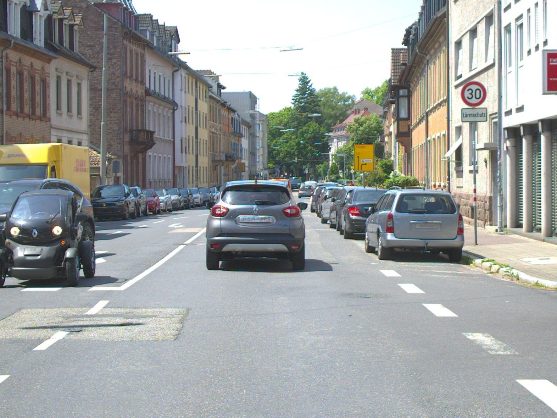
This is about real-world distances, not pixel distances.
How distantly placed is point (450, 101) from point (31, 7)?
19.5m

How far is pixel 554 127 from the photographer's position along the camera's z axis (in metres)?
27.9

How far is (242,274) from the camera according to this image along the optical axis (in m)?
20.2

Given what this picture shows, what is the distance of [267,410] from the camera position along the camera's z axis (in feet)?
27.2

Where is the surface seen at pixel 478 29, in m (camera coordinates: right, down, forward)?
(6.59, -5.89, 40.11)

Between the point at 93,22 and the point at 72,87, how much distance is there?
5957 millimetres

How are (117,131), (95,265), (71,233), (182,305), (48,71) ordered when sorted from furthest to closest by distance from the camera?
(117,131)
(48,71)
(95,265)
(71,233)
(182,305)

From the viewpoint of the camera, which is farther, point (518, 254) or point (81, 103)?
point (81, 103)

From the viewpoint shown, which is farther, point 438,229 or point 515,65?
point 515,65

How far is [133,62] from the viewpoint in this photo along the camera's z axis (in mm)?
79396

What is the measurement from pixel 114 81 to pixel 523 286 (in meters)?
55.8

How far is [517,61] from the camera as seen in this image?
107 ft

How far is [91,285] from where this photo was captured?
58.7ft

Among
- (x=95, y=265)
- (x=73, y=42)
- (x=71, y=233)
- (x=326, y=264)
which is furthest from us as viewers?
(x=73, y=42)

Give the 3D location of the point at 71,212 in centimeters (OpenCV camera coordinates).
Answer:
(-316, 5, 1854)

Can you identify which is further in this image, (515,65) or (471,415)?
(515,65)

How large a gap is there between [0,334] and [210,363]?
2.81m

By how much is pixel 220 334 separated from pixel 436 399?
4048 millimetres

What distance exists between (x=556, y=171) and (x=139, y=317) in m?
16.3

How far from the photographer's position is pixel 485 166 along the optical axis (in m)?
38.3

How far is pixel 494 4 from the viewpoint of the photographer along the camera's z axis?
120 feet

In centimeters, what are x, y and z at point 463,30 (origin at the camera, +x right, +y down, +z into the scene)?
(671, -644, 4415)

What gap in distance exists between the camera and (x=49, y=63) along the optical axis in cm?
5791
